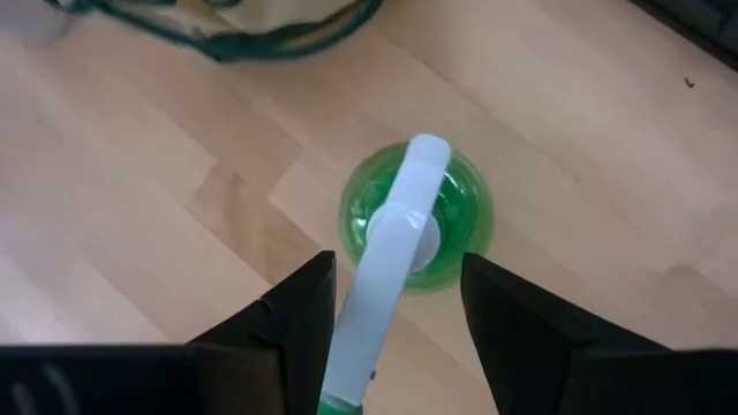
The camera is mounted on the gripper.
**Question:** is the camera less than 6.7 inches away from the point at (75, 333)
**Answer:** no

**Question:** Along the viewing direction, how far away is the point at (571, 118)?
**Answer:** 9.1 inches

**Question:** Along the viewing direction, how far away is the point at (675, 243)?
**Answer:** 8.9 inches

